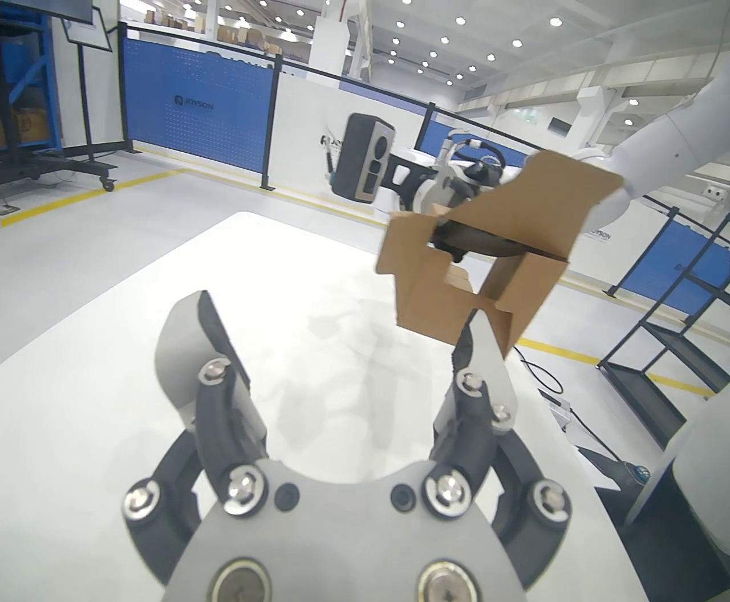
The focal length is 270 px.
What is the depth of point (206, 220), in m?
1.917
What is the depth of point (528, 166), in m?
0.110
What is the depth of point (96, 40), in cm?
171.7
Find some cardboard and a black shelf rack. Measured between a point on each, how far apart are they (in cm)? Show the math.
Cardboard: at (540, 210), depth: about 12.6 cm
Black shelf rack: at (645, 398), depth: about 148.0 cm
Gap across the image: about 176.5 cm
Depth gap = 148.0 - 12.6 = 135.4 cm
Distance = sqrt(gap across the image^2 + depth gap^2) = sqrt(176.5^2 + 135.4^2) = 222.5 cm
